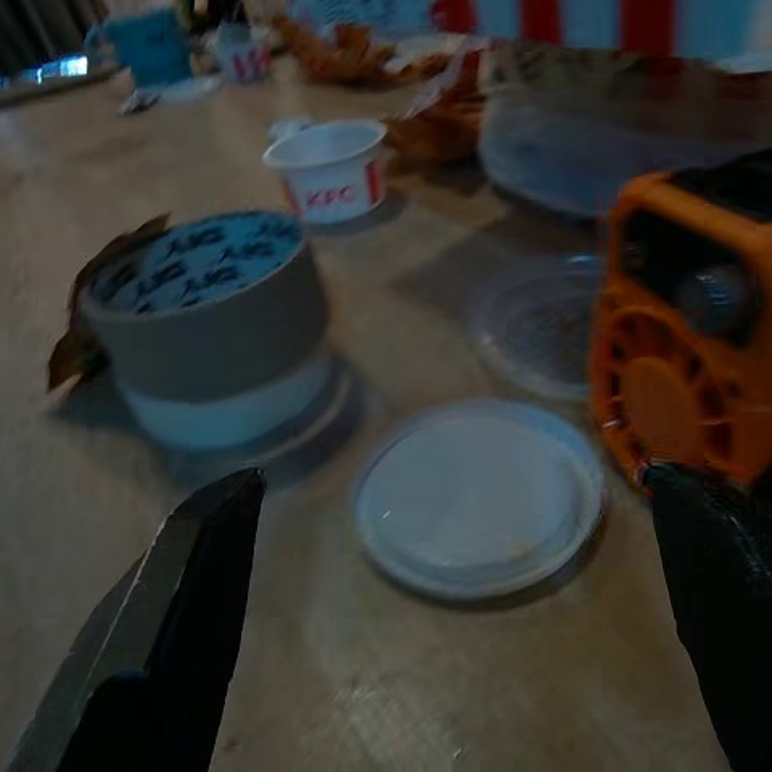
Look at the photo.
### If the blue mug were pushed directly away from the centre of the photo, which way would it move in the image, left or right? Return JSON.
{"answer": "left"}

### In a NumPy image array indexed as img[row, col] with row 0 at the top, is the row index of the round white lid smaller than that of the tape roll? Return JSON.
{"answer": "no"}

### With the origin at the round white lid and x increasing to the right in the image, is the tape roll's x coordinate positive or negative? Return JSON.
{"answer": "negative"}

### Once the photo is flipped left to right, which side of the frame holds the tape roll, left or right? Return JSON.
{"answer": "right"}

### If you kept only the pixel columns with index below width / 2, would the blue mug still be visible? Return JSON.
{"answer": "yes"}

